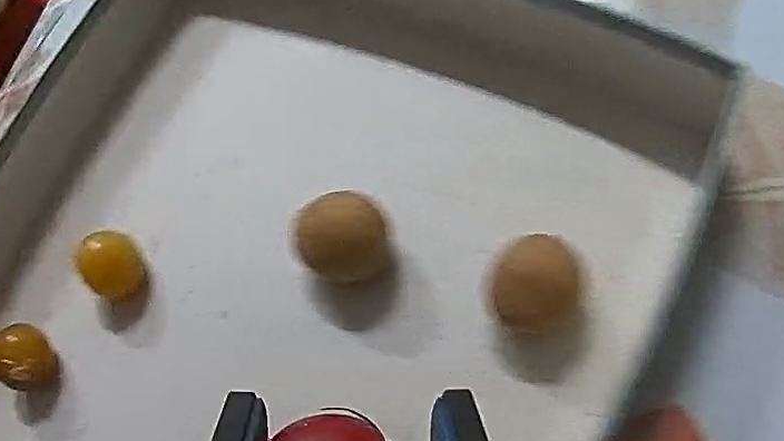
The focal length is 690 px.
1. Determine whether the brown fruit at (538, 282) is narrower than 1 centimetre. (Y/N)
N
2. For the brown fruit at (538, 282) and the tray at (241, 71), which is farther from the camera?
The tray, I'd say.
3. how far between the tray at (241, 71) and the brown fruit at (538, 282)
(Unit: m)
Around 0.133 metres, point to point.
